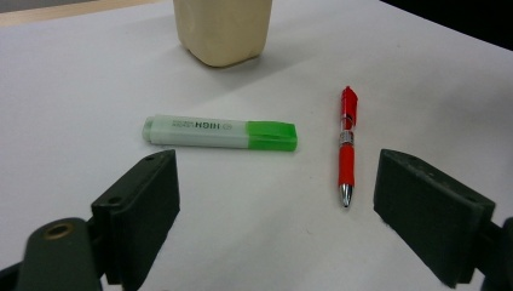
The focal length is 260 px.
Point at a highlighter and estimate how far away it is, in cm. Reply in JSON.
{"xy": [177, 130], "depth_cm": 20.2}
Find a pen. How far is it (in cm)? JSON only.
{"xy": [347, 98], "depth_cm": 26.1}
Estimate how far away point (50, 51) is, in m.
0.277
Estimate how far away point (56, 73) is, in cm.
25.3
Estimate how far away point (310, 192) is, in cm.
19.4
